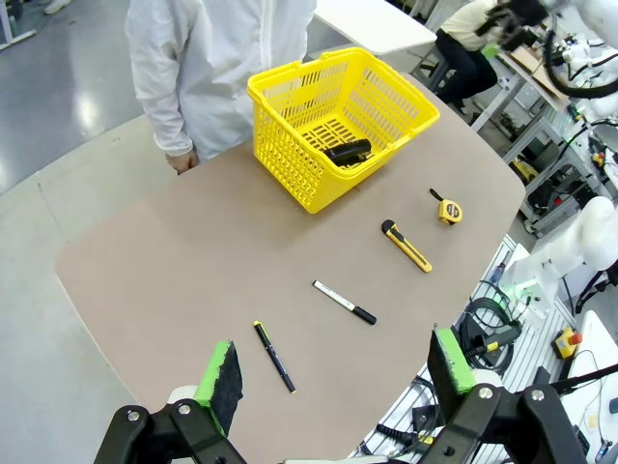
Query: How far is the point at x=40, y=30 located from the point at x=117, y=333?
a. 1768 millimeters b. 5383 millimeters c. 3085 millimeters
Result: c. 3085 millimeters
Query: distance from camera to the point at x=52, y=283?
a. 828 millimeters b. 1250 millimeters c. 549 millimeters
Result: b. 1250 millimeters
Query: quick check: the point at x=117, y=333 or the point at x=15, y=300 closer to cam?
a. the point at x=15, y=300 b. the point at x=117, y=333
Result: b. the point at x=117, y=333
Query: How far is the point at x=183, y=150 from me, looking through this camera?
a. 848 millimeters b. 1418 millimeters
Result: a. 848 millimeters
